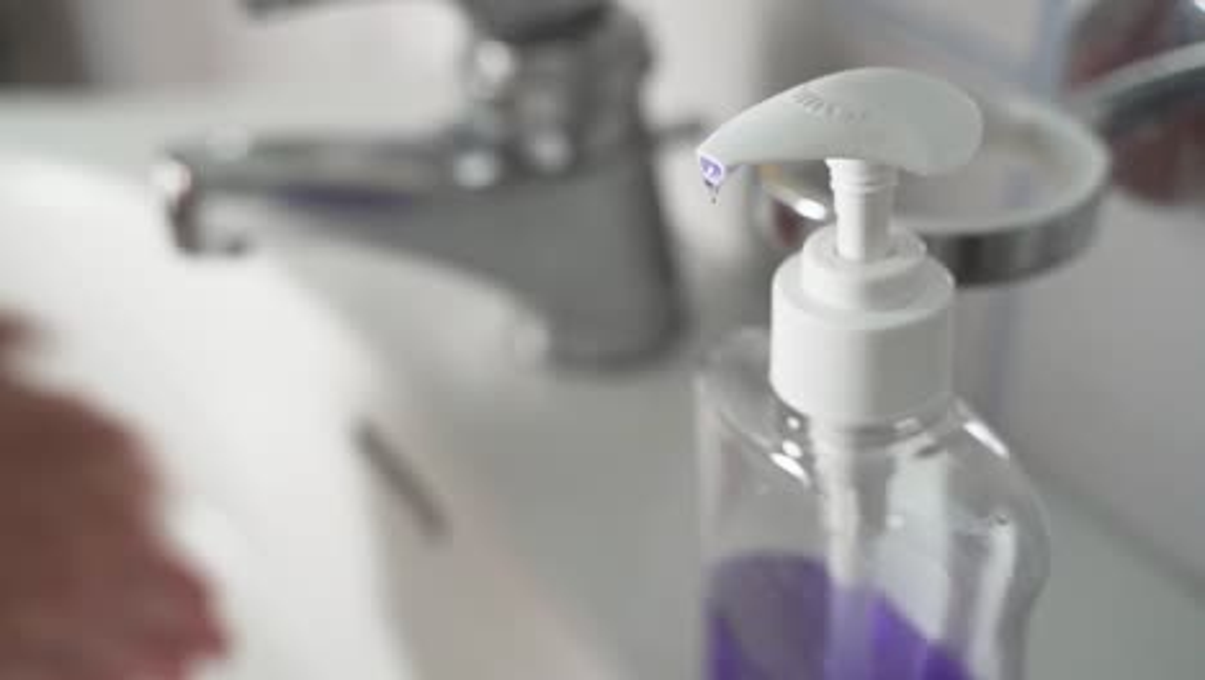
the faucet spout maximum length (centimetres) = 13.6
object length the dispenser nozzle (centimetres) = 4.2
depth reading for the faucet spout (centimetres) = 59.6
